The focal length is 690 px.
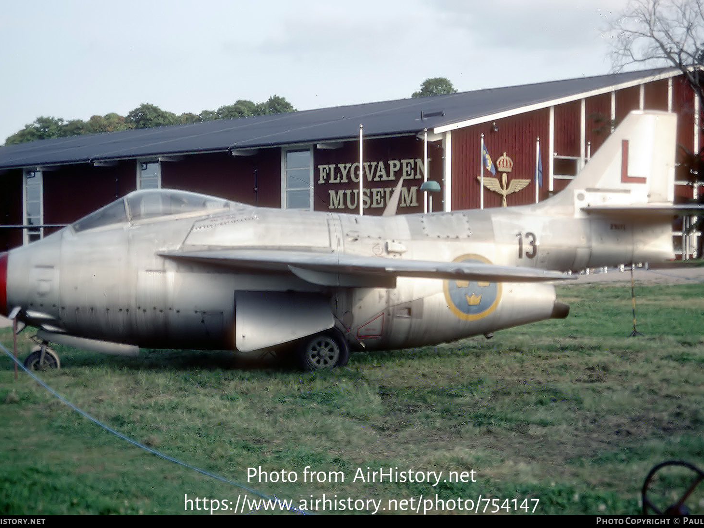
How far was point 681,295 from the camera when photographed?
1914 centimetres

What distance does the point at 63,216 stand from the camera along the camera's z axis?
110 feet

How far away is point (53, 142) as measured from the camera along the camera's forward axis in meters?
44.1

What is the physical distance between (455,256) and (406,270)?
2371mm

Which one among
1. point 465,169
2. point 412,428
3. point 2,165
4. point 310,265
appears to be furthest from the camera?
point 2,165

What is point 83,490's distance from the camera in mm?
5299

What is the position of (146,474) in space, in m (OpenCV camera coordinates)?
(-1.74, 1.79, 5.85)

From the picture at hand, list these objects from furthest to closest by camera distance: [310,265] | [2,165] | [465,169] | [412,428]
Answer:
[2,165] → [465,169] → [310,265] → [412,428]

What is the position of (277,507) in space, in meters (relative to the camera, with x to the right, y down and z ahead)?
(-0.55, 1.82, 5.13)

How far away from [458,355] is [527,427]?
4.69 m

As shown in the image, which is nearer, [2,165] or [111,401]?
[111,401]

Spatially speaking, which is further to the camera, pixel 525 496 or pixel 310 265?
pixel 310 265

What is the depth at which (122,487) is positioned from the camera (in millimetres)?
5408

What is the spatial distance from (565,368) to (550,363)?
510mm

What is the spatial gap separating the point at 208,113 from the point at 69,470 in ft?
240

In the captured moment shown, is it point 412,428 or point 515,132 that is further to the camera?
point 515,132

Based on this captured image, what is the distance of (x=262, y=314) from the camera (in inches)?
399

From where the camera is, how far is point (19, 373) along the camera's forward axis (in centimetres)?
1024

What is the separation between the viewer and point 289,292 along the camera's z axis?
10389 millimetres

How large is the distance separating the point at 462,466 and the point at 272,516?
6.12 ft

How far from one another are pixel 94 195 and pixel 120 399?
26.1 metres

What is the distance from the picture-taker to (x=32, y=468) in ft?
18.8

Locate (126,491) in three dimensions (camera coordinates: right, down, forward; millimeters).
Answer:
(-1752, 1765, 5341)
